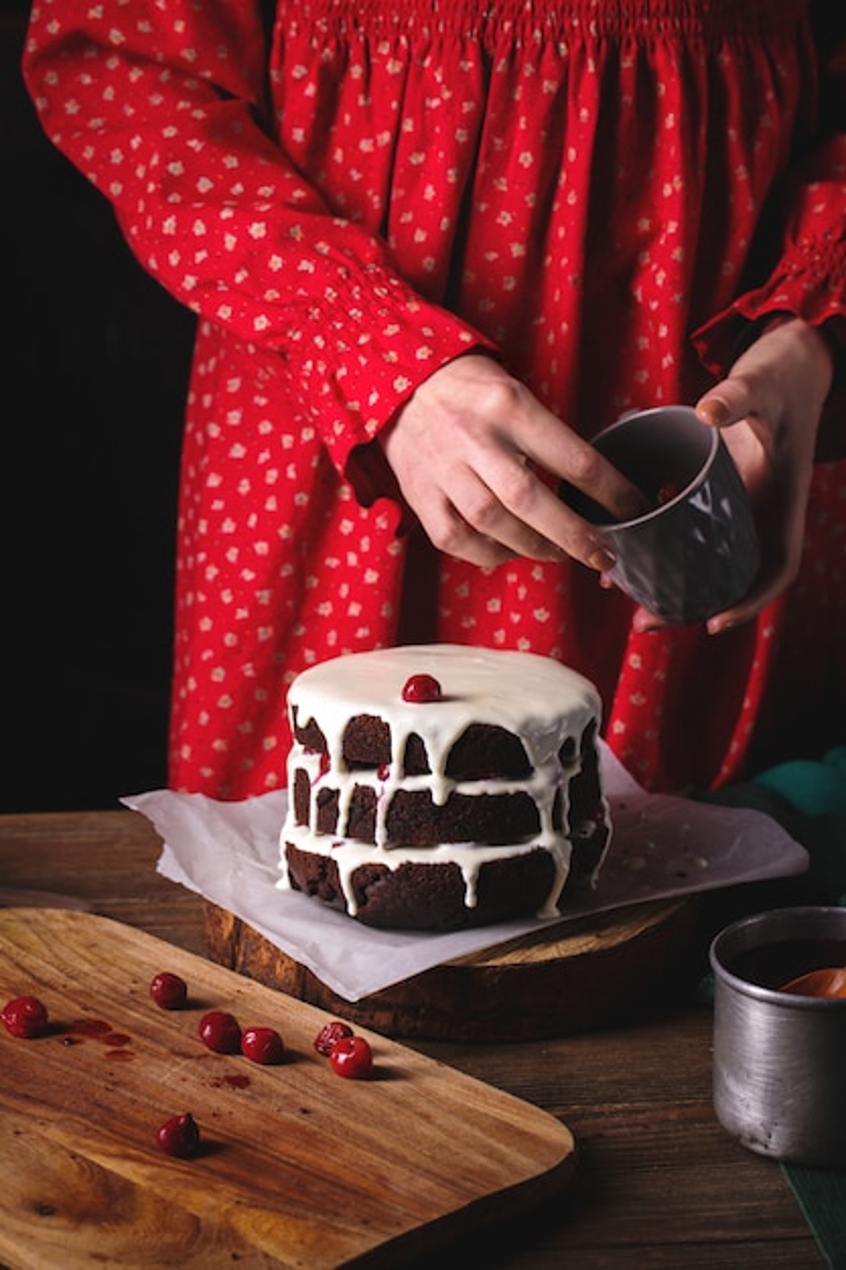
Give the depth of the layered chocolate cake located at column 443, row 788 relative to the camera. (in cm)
122.5 cm from the camera.
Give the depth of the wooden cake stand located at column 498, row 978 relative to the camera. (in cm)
118.7 cm from the camera.
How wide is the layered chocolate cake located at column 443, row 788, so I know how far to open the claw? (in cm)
It's about 14.8 cm across.
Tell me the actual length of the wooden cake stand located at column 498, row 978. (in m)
About 0.221 m, I think.
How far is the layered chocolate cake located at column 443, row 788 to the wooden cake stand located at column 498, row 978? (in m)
About 0.097 m, straight-line.
